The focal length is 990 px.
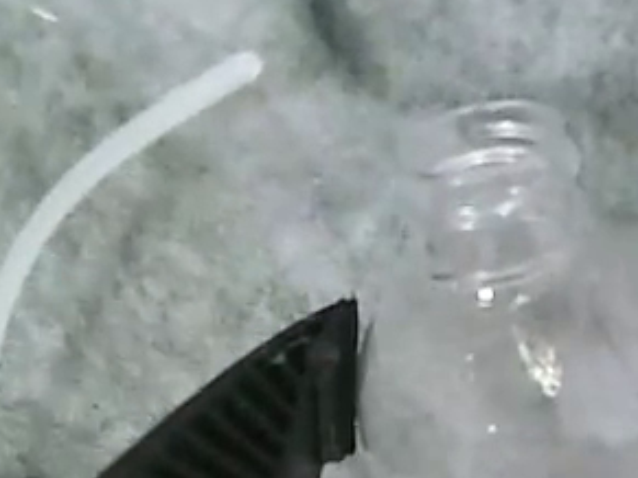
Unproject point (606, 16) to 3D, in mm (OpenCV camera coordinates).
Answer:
(36, -28, 119)

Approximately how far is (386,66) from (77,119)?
0.138 ft

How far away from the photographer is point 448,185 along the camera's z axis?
132mm

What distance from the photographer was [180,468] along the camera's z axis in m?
0.106

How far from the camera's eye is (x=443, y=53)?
0.125 m

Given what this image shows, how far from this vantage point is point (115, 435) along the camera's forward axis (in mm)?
163

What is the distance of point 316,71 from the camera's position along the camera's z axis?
12.9cm

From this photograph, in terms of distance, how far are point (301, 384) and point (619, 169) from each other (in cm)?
5.0

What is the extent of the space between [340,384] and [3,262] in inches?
2.18

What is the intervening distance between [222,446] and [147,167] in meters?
0.045

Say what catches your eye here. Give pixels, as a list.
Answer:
- clear uncapped plastic bottle [503, 205]

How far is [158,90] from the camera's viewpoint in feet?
0.438

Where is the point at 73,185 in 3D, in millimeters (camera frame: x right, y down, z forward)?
(-33, -8, 143)

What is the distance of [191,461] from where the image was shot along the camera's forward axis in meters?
0.107

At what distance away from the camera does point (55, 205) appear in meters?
0.145

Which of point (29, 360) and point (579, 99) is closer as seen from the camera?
point (579, 99)
